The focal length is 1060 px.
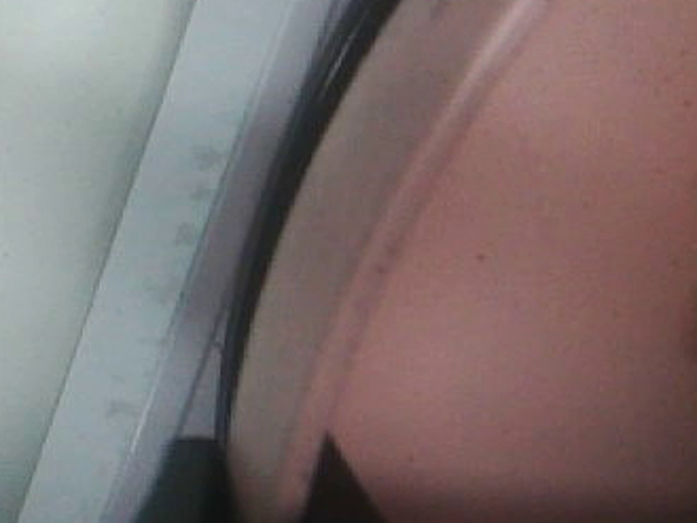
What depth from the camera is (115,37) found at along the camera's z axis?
7.77 inches

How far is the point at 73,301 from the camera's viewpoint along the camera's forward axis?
213mm

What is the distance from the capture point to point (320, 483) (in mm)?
103

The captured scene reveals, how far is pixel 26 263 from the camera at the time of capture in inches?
8.05

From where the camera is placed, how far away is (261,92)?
0.515 feet

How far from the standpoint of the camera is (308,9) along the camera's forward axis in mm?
155

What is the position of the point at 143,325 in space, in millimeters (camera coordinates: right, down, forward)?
(-35, 11, 179)

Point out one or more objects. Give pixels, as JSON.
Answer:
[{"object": "dish", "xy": [545, 316]}]

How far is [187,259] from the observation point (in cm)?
17.1

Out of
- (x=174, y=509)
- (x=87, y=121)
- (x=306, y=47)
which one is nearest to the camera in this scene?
(x=174, y=509)

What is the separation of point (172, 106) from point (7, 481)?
96mm

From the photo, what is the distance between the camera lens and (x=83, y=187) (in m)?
0.20

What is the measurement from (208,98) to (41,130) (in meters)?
0.05

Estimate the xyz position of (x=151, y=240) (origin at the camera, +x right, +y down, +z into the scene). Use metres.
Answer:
(-0.034, -0.004, 0.178)

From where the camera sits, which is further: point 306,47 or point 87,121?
point 87,121

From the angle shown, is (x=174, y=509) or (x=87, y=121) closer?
(x=174, y=509)

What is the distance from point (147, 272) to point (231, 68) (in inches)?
1.54

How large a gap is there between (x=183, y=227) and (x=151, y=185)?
13 millimetres
